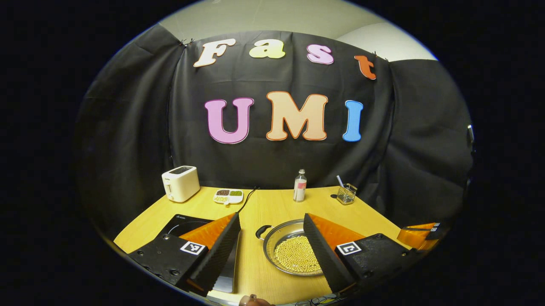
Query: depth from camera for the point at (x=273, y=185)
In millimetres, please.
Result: I'd estimate 829 millimetres.
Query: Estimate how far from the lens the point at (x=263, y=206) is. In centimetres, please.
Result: Maybe 61.6 centimetres.
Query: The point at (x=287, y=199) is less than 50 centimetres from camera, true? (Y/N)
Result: N.
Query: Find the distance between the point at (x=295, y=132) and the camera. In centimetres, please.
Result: Roughly 73.0 centimetres.
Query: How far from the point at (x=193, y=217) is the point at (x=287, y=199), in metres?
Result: I get 0.466 metres.
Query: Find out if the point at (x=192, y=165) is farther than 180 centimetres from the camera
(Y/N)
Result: N.
